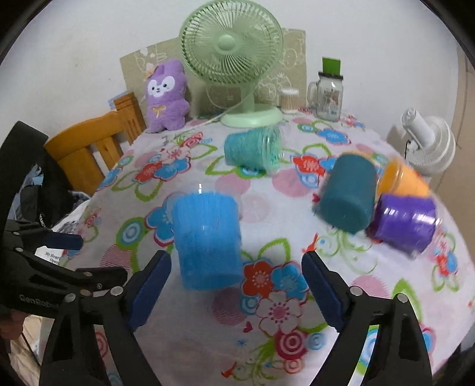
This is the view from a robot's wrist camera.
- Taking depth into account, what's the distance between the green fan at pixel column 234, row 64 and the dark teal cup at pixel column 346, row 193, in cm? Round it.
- They're about 31 cm apart.
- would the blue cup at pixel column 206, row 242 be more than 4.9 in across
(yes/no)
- no
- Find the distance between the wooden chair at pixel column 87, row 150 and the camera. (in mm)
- 551 mm or so.
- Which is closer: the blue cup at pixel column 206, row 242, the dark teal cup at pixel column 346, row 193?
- Should be the blue cup.
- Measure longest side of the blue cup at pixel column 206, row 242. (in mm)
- Estimated 81 mm.
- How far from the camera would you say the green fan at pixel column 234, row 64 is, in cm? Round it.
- It's 28 cm away.
